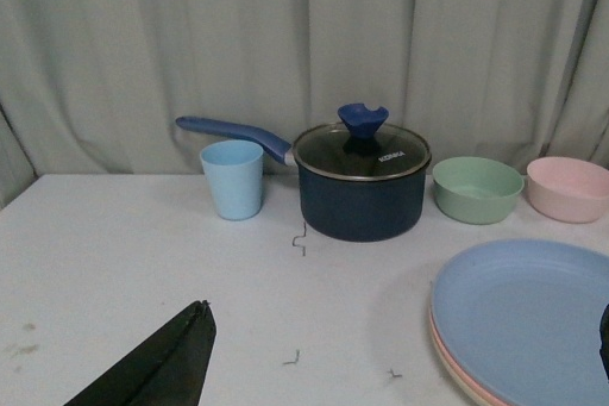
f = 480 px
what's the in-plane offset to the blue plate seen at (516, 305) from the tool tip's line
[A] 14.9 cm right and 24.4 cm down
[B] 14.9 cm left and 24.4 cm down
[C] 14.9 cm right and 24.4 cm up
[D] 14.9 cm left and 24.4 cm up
A

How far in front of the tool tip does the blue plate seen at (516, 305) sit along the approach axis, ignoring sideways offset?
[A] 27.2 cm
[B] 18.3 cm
A

